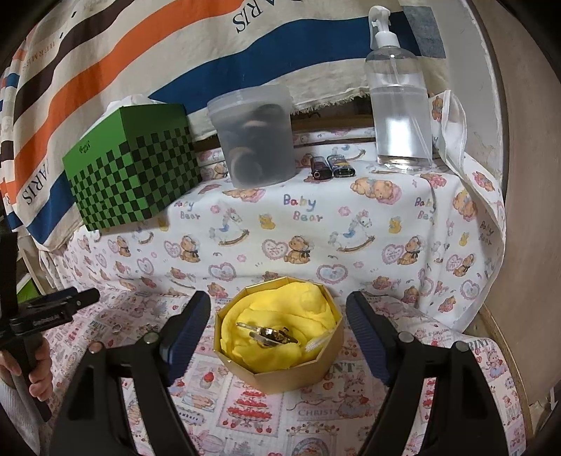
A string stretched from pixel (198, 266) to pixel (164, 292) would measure 0.114 m.
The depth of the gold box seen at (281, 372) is 0.138 m.
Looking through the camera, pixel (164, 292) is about 0.310 m away.
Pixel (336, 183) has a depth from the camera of 0.193 m.
